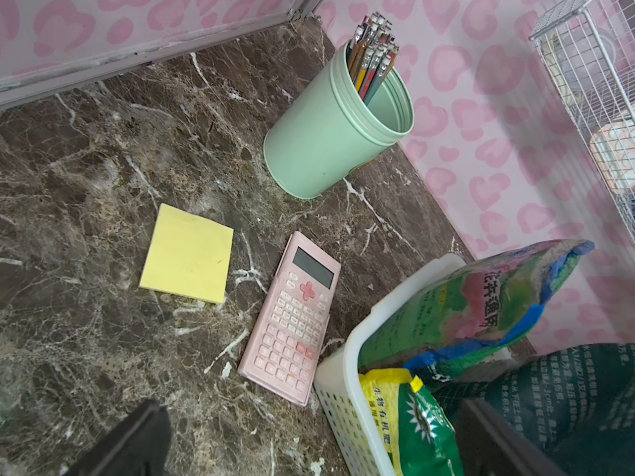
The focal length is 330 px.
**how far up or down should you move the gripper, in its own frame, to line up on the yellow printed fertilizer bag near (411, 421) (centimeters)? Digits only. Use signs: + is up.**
-16.3

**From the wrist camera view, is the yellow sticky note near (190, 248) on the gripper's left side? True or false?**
true

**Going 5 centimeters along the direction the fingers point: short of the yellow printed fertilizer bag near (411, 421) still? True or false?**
true

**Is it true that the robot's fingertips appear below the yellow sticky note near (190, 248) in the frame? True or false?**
true

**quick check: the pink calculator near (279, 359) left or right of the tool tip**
left

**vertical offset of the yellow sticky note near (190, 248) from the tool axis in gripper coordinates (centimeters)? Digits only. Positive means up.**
-7.3

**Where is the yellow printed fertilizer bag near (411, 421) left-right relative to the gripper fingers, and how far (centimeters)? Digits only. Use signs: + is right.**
7.9

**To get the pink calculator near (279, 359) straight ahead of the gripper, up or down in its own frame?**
down

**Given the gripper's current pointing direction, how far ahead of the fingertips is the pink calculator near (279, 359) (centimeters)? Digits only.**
17.8

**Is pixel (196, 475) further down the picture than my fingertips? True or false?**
true

